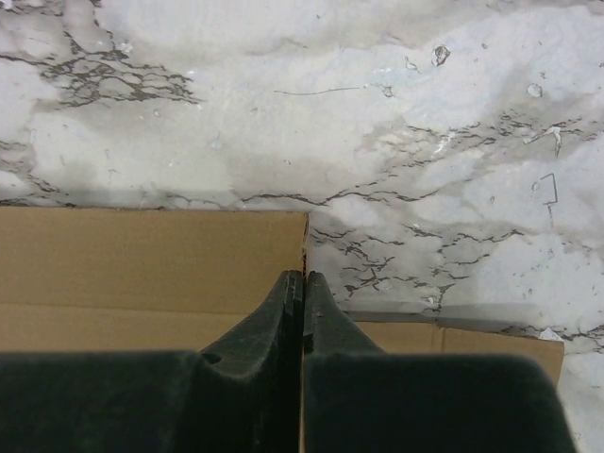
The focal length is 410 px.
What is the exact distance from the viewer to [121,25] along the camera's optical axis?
0.17 meters

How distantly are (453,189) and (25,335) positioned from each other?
8.41 inches

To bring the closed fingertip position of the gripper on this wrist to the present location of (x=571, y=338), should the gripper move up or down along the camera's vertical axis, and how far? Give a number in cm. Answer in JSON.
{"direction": "down", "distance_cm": 3.1}

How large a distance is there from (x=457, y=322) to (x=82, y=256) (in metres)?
0.17

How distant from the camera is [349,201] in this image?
7.04 inches

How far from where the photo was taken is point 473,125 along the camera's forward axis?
168 mm

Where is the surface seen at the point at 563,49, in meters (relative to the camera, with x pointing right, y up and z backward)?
(0.105, 0.071, -0.159)

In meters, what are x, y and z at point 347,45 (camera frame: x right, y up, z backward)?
(0.019, 0.074, -0.167)

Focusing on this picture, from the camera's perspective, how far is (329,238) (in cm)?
18.3

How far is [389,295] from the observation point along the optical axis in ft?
0.61

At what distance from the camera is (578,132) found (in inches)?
6.46

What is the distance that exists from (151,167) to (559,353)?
20.2cm

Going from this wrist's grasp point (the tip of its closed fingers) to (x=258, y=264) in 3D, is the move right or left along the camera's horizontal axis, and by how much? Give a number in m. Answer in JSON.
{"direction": "left", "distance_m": 0.020}

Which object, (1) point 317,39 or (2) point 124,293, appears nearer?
(1) point 317,39

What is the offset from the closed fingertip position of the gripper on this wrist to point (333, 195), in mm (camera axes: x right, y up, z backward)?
(12, 33, -30)

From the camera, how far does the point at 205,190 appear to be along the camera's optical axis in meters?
0.18

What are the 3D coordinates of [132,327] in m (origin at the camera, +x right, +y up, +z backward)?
(-0.079, -0.047, -0.194)

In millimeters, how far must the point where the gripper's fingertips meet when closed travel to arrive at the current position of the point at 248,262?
38

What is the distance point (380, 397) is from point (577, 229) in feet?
0.59

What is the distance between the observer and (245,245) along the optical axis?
0.18 metres

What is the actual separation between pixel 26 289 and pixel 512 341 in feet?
0.74

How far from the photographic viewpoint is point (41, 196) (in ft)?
0.63

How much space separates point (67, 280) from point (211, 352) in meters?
0.15
